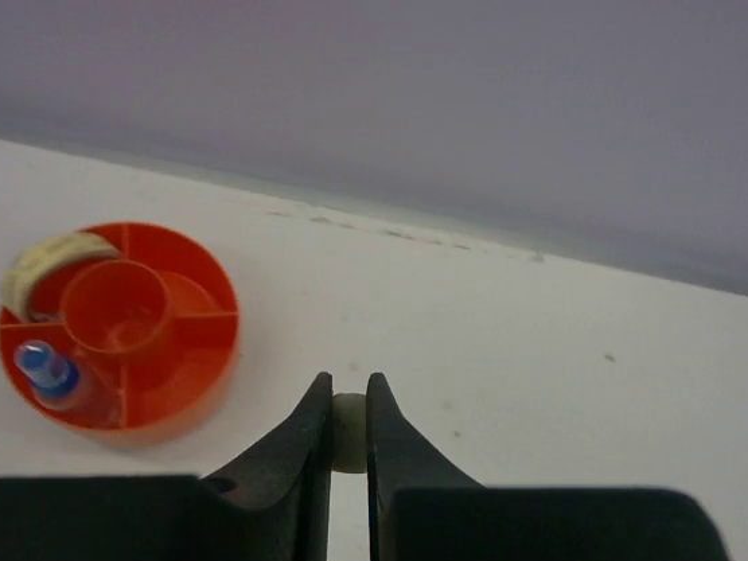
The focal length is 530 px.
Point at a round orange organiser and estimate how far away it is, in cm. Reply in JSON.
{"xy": [145, 312], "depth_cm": 36.3}
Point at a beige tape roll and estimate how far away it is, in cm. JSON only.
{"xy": [65, 249], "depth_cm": 32.3}
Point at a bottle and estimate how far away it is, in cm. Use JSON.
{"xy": [89, 396], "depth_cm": 31.3}
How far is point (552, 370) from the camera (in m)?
0.49
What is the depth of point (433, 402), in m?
0.46
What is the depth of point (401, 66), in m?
0.37
